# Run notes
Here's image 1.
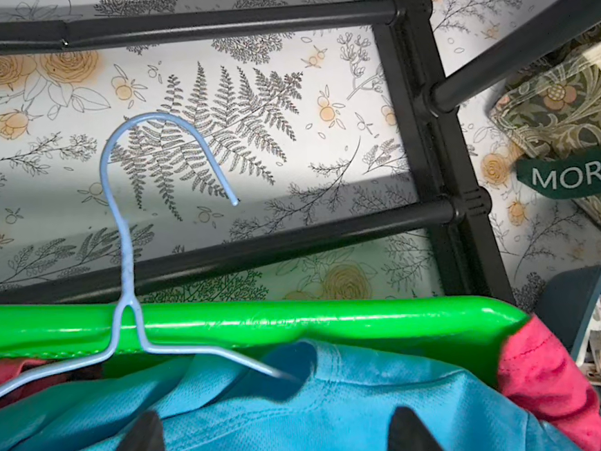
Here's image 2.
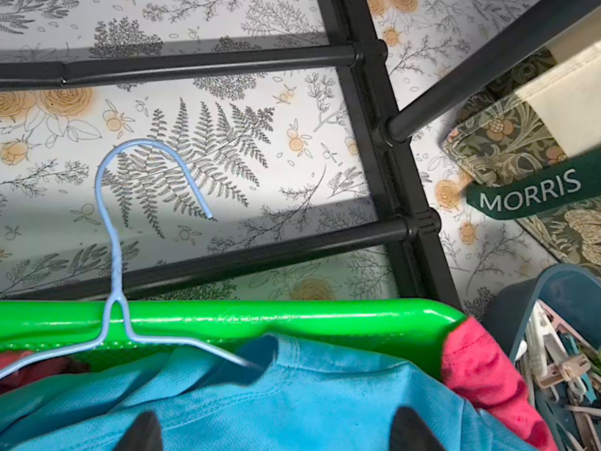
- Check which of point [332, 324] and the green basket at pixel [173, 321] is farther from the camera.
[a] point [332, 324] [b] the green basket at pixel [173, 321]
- a
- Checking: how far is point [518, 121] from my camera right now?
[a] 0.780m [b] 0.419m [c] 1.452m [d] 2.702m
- b
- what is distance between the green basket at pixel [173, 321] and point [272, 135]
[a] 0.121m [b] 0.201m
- b
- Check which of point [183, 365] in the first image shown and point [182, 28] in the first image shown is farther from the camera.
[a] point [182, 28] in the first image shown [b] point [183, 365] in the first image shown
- a
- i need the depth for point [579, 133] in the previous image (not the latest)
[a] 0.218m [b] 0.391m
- b
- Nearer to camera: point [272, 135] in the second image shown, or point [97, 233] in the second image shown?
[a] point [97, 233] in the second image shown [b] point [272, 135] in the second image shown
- a
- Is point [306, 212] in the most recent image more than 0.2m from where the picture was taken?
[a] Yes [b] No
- a
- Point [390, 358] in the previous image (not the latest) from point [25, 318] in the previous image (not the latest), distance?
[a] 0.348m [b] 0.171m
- b
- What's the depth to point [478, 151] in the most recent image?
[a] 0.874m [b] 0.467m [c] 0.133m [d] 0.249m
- b
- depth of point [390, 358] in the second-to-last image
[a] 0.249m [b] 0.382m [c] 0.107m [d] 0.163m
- a
